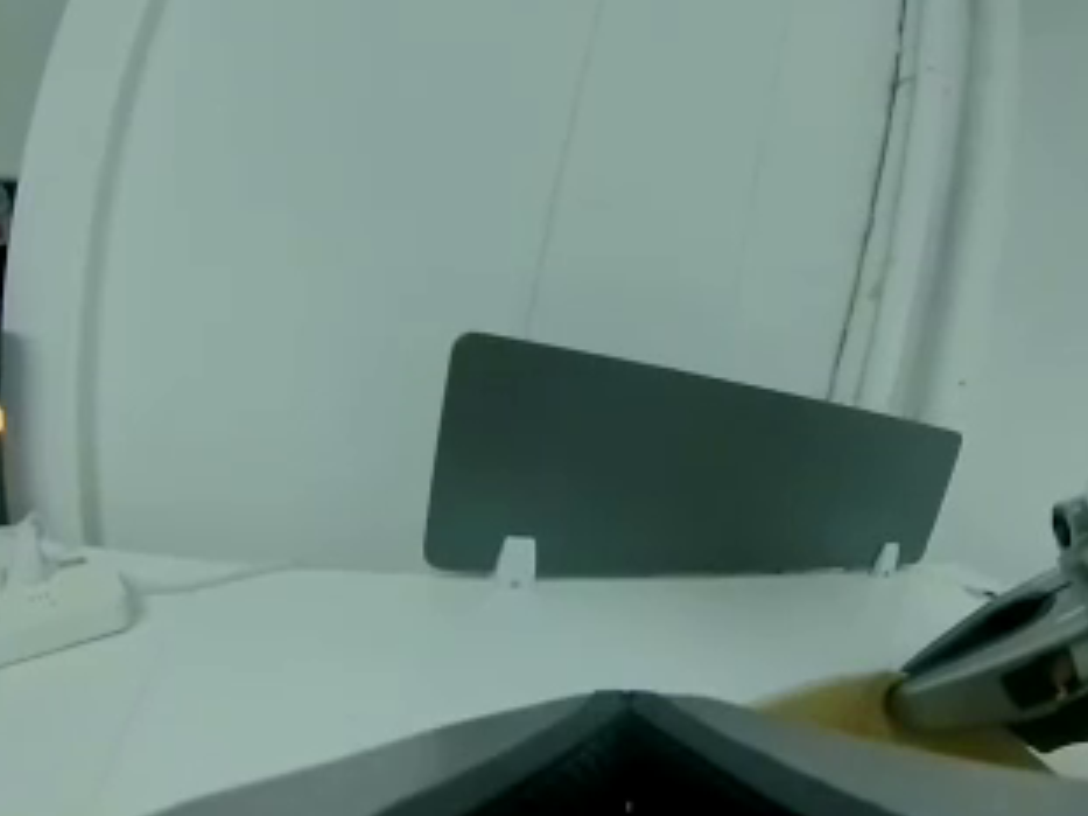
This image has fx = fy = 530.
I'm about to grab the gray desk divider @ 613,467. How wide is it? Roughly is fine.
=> 23 cm
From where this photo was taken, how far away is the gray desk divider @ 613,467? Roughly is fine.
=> 55 cm
